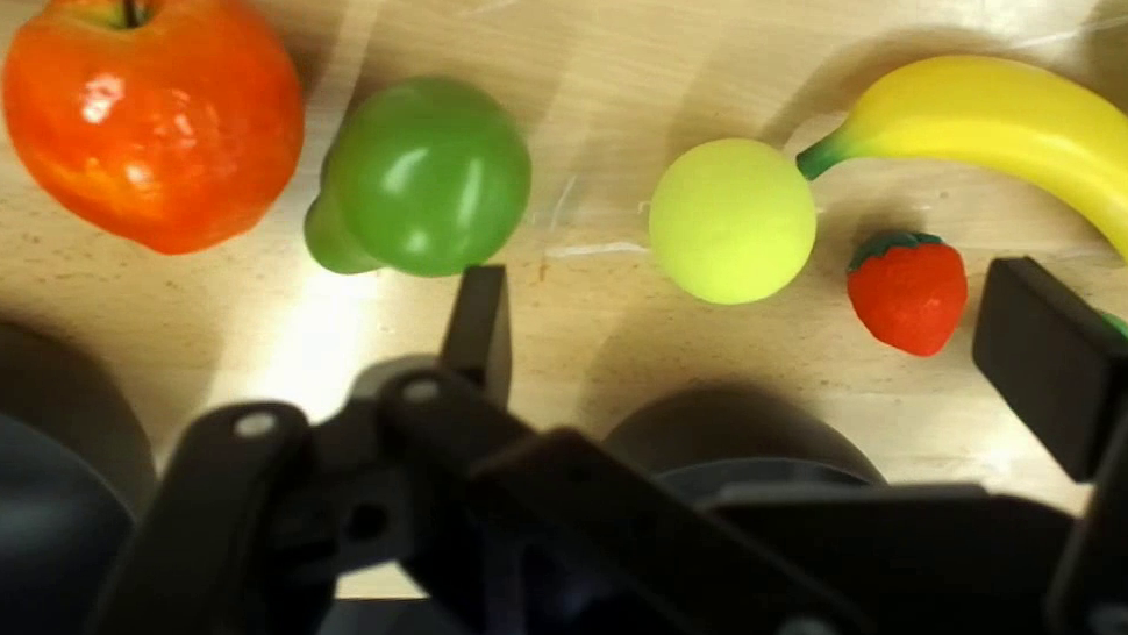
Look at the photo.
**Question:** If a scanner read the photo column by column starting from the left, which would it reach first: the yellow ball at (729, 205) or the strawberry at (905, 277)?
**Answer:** the yellow ball

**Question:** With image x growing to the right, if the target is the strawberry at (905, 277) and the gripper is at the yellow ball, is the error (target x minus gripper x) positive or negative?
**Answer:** positive

